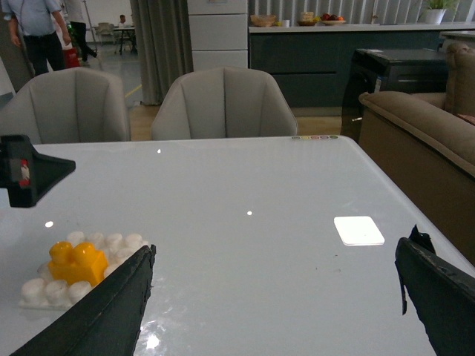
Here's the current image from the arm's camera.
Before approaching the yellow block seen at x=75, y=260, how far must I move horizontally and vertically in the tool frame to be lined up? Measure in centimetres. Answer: You'd move 22.1 cm left and 21.1 cm down.
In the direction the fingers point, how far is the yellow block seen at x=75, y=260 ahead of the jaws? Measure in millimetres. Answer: About 203 mm.
